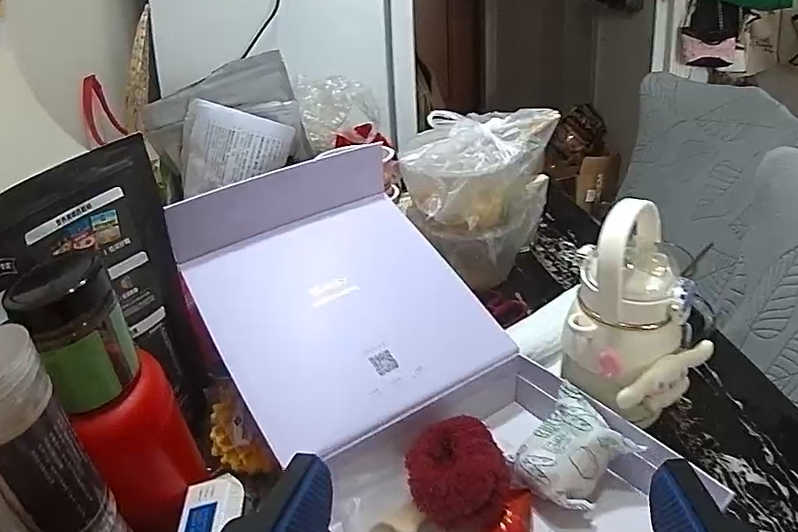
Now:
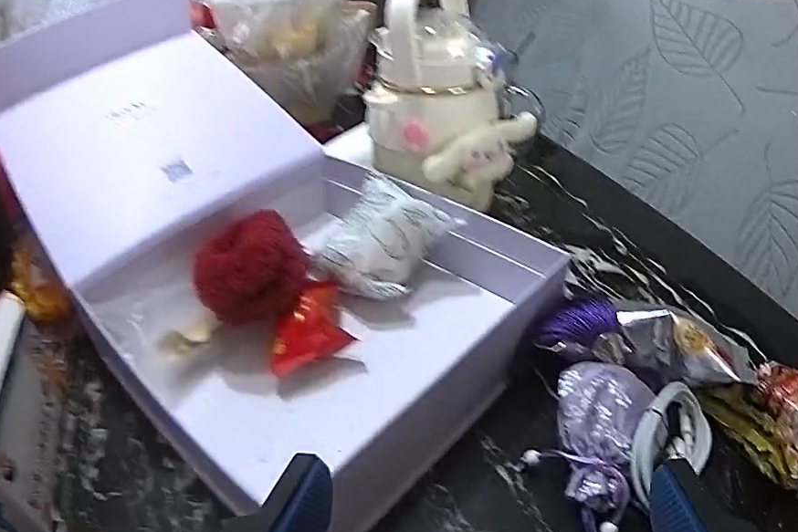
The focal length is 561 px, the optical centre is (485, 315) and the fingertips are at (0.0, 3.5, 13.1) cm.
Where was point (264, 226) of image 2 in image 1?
[477, 448]
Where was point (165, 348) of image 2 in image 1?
out of view
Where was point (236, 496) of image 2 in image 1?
out of view
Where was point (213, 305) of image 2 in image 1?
[429, 514]
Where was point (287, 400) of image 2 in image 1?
out of view
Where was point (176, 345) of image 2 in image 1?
out of view
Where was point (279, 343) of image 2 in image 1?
out of view
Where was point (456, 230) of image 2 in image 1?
[638, 453]
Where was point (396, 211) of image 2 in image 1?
[592, 439]
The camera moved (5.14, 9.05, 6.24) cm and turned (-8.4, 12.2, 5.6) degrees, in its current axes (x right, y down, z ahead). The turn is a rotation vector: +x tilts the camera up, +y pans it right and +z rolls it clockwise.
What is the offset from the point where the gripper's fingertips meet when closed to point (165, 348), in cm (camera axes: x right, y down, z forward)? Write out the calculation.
Match in image 1: out of view, so can't triangulate
Depth by eye ≈ 29.7 cm
Right of the camera ≈ -19.1 cm
Down from the camera ≈ 2.0 cm
Offset = (right, down, depth) − fingertips = (-19.1, 2.0, 29.7) − (0.0, 3.5, 13.1) = (-19.1, -1.5, 16.6) cm
Between the fingers? no
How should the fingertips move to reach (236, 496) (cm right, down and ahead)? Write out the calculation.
Match in image 1: out of view, so can't triangulate
Depth by eye ≈ 22.0 cm
Right of the camera ≈ -10.9 cm
Down from the camera ≈ 8.0 cm
Offset = (right, down, depth) − fingertips = (-10.9, 8.0, 22.0) − (0.0, 3.5, 13.1) = (-10.9, 4.5, 8.9) cm
Between the fingers? no
